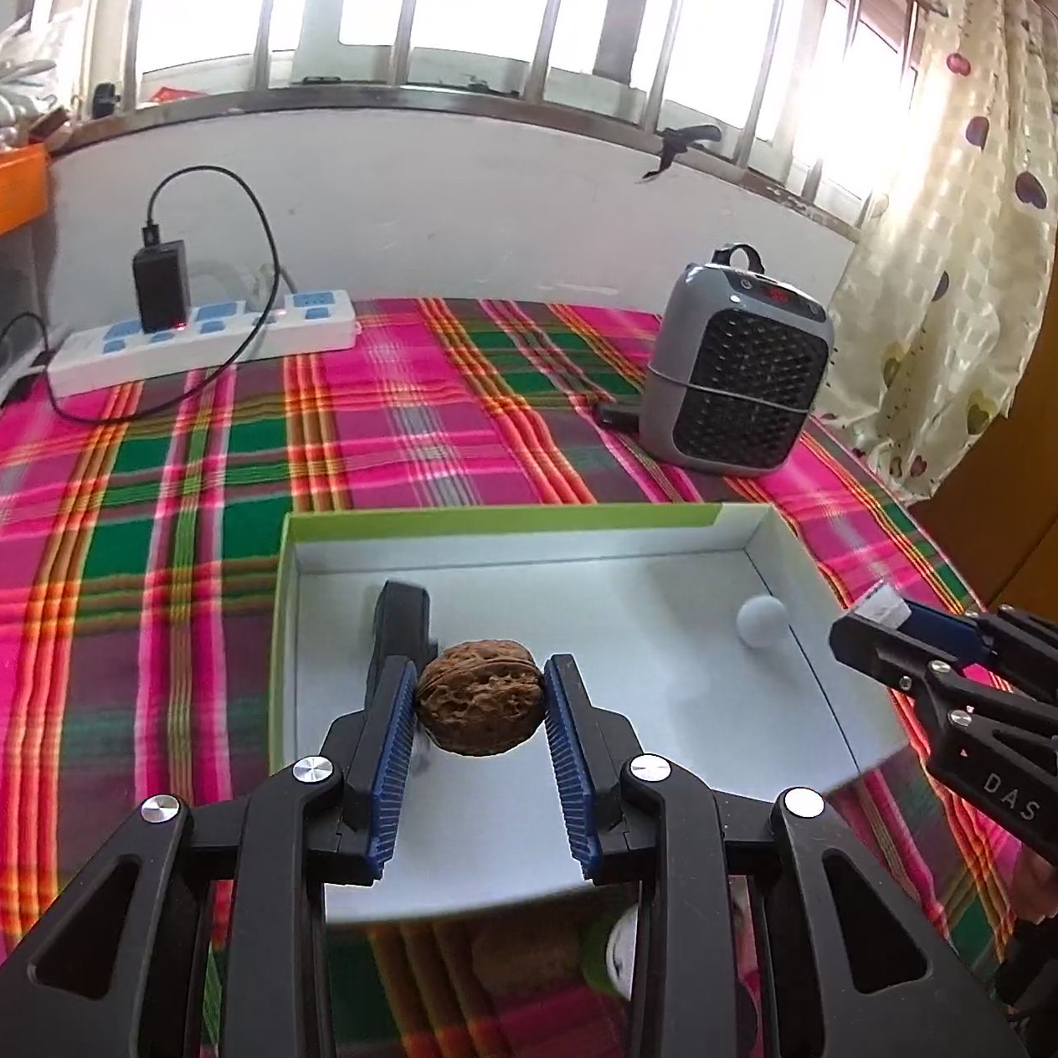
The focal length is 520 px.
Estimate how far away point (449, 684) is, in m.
0.110
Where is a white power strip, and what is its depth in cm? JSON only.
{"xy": [203, 343], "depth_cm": 31.9}
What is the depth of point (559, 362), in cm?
40.4
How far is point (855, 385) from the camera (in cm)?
62.2
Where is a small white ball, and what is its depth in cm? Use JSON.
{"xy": [762, 619], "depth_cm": 20.9}
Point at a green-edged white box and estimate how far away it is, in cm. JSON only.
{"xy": [505, 519], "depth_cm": 21.4}
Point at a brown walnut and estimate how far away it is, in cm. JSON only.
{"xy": [480, 707], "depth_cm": 10.5}
